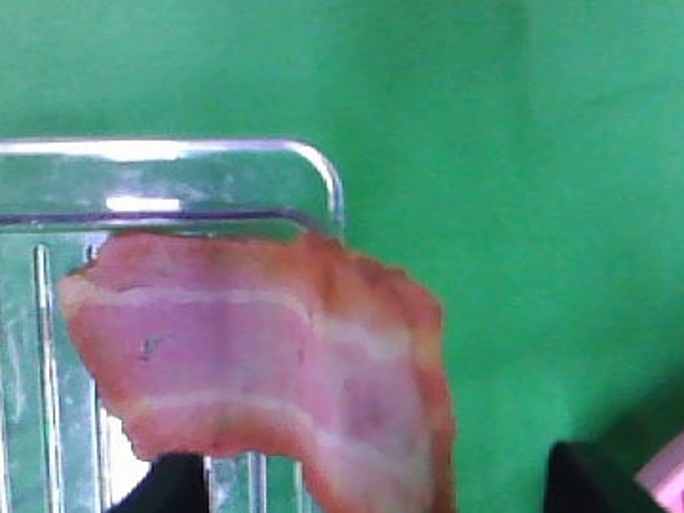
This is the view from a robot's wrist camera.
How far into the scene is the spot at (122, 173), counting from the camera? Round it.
The depth is 20 cm.

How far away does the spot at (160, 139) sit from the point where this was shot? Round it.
It's 20 cm away.

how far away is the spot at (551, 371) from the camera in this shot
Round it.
Maybe 21 cm.

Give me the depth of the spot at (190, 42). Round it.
I'd say 20 cm.

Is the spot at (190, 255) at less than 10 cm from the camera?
No.

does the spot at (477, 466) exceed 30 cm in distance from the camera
No.

